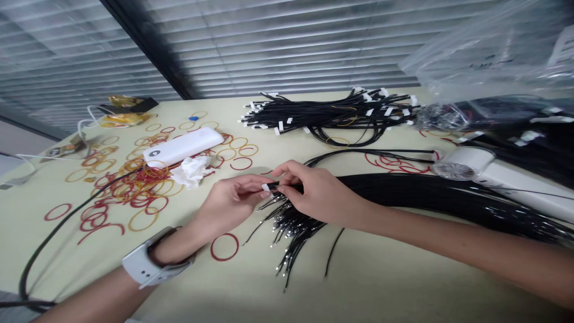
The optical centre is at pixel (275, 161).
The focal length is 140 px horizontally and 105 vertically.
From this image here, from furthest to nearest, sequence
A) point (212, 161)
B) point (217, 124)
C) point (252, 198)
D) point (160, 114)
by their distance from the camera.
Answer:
point (160, 114)
point (217, 124)
point (212, 161)
point (252, 198)

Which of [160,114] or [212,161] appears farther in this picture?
[160,114]

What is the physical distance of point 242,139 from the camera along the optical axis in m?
0.32

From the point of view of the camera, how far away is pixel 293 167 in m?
0.17

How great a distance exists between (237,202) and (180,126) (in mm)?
356

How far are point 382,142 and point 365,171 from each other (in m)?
0.10

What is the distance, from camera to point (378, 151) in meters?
0.25

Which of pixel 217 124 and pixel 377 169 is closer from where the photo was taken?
pixel 377 169

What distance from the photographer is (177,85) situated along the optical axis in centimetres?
44.7

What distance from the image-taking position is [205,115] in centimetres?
40.7

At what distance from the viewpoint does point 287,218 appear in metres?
0.19

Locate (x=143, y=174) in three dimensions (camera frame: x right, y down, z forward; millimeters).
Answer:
(-252, 34, 269)

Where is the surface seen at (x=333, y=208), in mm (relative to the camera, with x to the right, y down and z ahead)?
(58, 64, 141)

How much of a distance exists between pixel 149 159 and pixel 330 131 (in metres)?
0.37

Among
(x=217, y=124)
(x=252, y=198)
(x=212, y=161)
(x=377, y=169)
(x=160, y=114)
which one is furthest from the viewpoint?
(x=160, y=114)

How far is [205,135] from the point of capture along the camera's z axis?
0.954 feet

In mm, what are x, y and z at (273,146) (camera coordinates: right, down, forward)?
(-5, -38, 291)

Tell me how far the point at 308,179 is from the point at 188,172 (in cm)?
18.5

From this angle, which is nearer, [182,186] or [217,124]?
[182,186]

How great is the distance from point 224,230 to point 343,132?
0.30 m

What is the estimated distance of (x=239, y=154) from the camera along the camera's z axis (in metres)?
0.29

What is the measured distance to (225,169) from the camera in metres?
0.27

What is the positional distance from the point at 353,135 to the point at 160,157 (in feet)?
1.24
